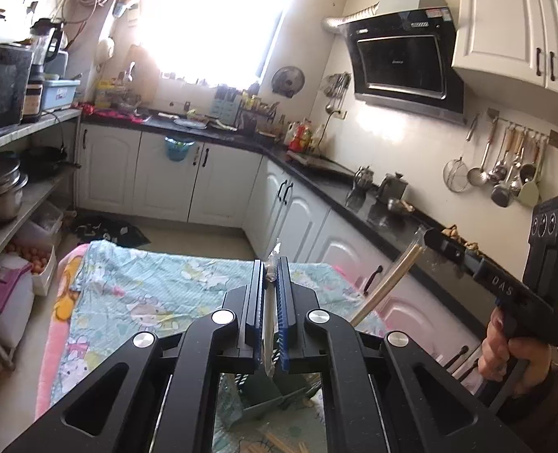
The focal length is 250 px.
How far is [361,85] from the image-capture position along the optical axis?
4.873 ft

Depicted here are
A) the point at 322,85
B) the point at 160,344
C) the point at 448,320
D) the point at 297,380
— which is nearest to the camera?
the point at 160,344

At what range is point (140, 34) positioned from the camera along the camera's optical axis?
4.327 ft

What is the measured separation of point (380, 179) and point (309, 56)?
137.2cm

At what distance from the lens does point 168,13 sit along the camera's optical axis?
4.445 feet

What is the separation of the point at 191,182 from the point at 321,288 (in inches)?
47.48

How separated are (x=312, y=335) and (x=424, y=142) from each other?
1.443m

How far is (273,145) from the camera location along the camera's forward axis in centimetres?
179.0

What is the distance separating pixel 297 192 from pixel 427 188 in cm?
70.0

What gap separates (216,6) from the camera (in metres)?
1.476

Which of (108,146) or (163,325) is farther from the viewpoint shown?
(108,146)

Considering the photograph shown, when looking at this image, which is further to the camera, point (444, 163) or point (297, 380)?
point (444, 163)

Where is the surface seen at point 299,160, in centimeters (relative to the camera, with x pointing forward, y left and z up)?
(137.8, -11.6, 36.4)

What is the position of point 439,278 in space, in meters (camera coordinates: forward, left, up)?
(0.589, -0.443, -0.151)

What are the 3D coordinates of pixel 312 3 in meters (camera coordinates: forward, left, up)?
(1.662, -0.348, 2.049)

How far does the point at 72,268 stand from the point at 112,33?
1.887m

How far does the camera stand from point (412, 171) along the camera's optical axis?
125.3cm

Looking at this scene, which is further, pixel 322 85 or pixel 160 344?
pixel 322 85

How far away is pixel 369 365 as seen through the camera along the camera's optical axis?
2.66 inches

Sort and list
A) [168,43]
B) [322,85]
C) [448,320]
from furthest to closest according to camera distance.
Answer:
[322,85]
[168,43]
[448,320]

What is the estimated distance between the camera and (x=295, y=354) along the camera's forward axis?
0.070m

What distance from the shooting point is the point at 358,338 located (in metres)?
0.072

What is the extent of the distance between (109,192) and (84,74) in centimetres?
86.8
